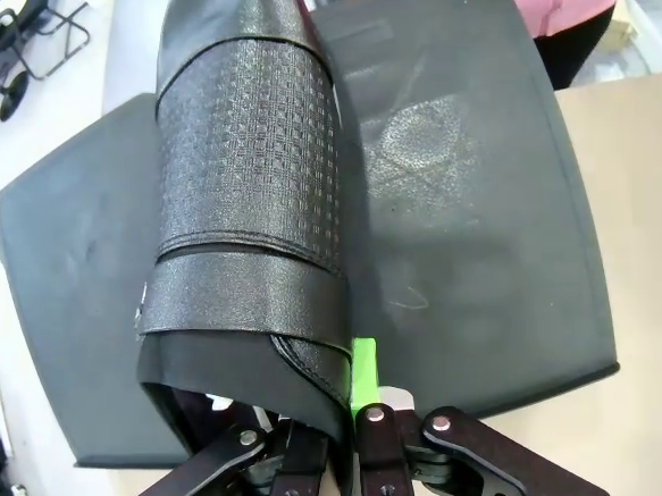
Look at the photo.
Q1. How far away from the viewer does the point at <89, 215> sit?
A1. About 0.253 m

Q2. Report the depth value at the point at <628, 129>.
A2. About 0.264 m

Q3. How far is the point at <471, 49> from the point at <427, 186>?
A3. About 0.081 m

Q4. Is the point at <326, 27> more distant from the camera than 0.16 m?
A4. Yes

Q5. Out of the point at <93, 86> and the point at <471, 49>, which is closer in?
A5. The point at <471, 49>

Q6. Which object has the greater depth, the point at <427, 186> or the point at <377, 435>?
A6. The point at <427, 186>

